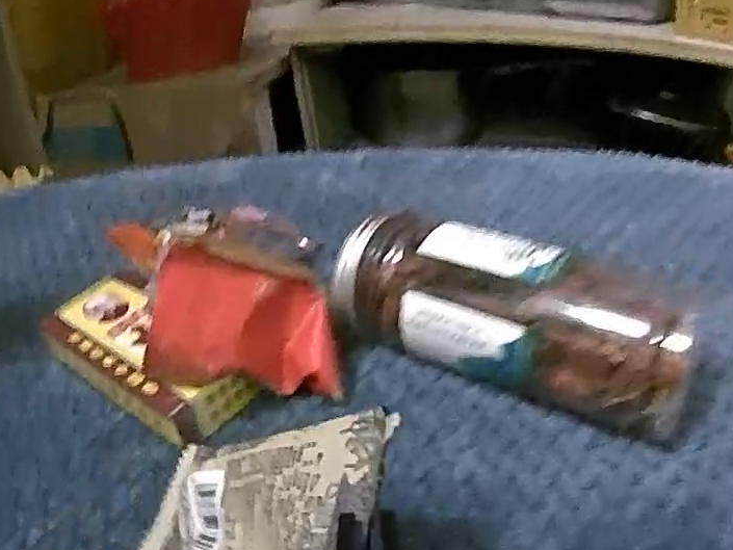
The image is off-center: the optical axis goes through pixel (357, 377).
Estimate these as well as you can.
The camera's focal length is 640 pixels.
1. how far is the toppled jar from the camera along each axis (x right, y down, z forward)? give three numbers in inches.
(2.6, -0.5, 8.7)
